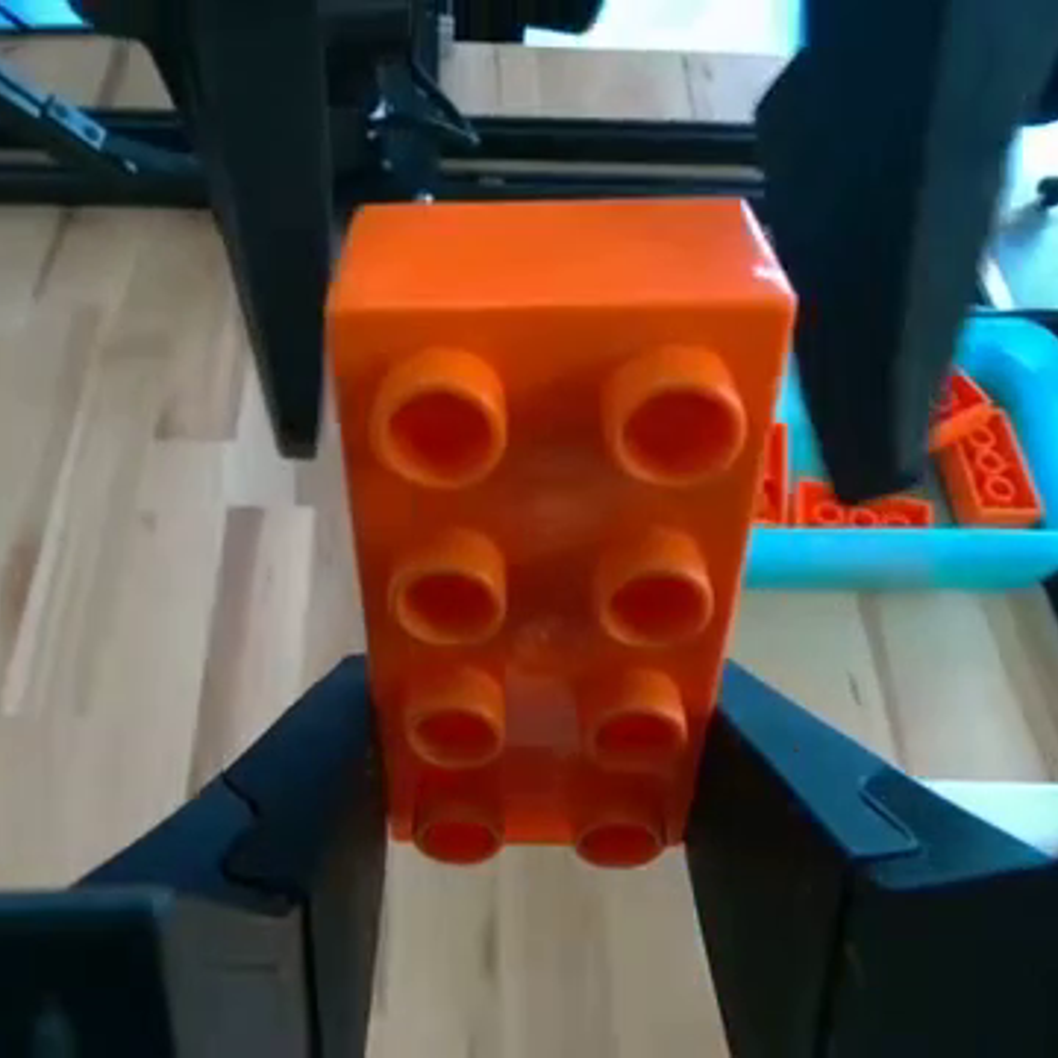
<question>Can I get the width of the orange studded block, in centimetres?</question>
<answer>3</answer>
